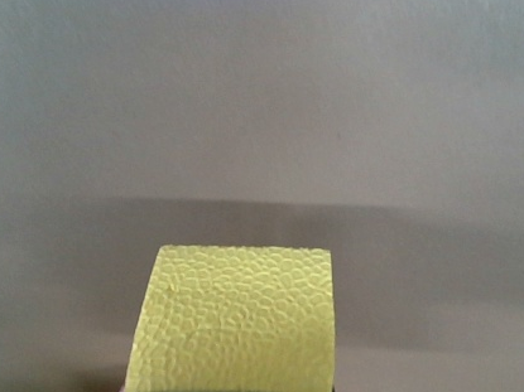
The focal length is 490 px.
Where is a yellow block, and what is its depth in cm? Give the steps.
Pixel: (231, 374)
Opposite edges: (129, 367), (333, 378)
Span in the image = √((333 − 129)² + (378 − 367)²) = 204 px
Actual span ≈ 5.6 cm
Distance from the camera = focal length × actual span ÷ span in the image = 490 × 5.6 ÷ 204 = 13.5 cm
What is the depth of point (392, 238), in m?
0.227
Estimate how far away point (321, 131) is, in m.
0.208
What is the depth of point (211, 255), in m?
0.166
